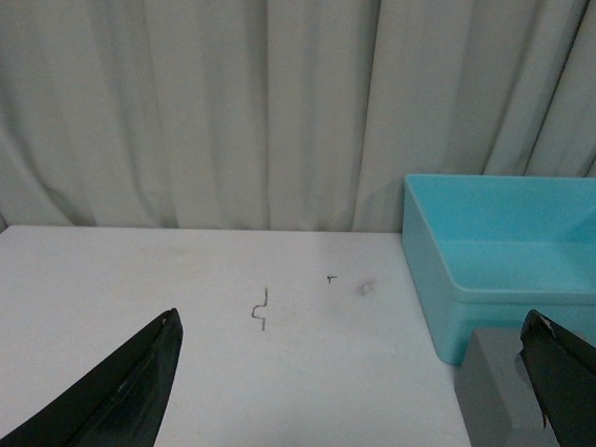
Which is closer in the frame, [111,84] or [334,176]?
[111,84]

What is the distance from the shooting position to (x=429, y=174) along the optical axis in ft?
1.779

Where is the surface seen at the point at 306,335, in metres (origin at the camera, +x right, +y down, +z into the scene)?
(0.009, 0.118, 0.441)

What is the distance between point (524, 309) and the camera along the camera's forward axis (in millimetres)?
353

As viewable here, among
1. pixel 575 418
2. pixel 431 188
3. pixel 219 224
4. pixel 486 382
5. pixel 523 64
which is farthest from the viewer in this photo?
pixel 219 224

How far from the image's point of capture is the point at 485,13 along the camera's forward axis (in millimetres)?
446

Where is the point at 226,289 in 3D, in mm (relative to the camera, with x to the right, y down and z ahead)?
(-86, 79, 505)

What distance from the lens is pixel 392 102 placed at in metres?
0.485

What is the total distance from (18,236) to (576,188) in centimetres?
77.6

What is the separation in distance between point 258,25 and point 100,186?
0.994 feet

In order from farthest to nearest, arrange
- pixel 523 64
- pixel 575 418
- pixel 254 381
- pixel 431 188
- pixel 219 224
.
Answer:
1. pixel 219 224
2. pixel 431 188
3. pixel 523 64
4. pixel 254 381
5. pixel 575 418

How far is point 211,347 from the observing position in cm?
42.6

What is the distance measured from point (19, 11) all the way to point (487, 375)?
0.580 metres

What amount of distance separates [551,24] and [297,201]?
1.170 feet

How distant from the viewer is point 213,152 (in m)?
0.539

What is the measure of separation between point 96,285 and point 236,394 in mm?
243

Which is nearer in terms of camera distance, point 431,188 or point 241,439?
point 241,439

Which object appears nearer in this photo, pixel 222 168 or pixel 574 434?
pixel 574 434

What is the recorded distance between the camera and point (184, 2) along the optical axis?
432 millimetres

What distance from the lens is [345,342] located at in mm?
433

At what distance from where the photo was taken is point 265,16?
45.6 centimetres

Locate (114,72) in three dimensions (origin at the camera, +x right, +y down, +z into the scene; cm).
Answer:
(-21.0, -17.3, 48.3)

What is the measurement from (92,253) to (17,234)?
138mm
